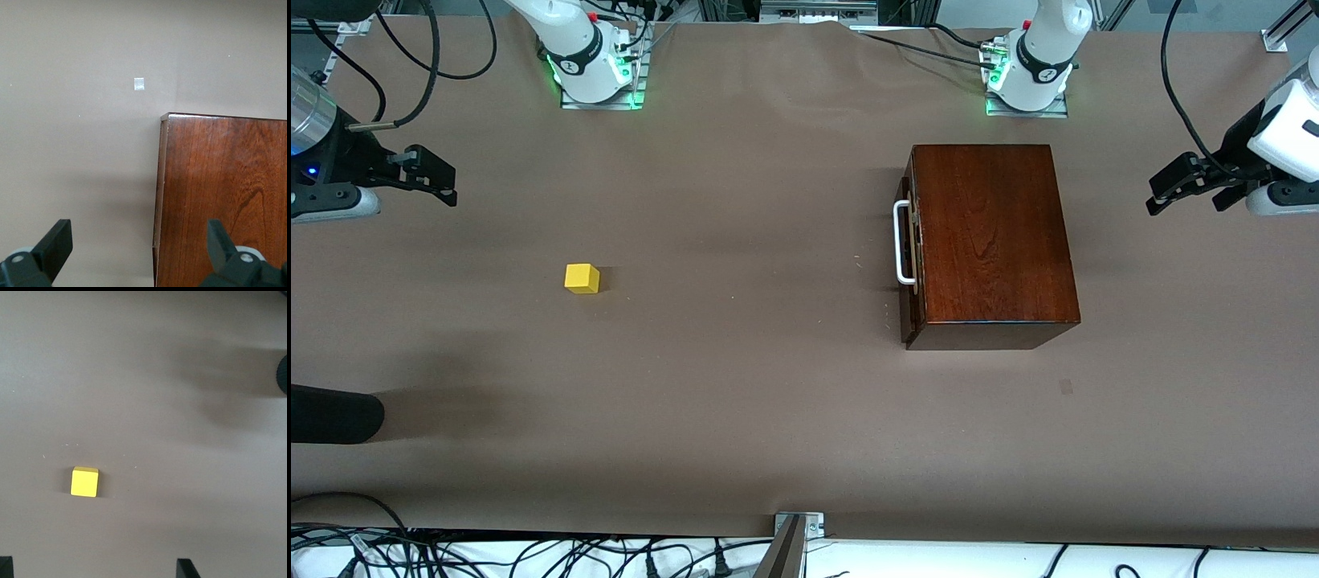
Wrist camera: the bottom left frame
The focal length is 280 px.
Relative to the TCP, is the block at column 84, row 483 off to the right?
no

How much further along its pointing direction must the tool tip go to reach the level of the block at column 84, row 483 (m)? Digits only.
0.361

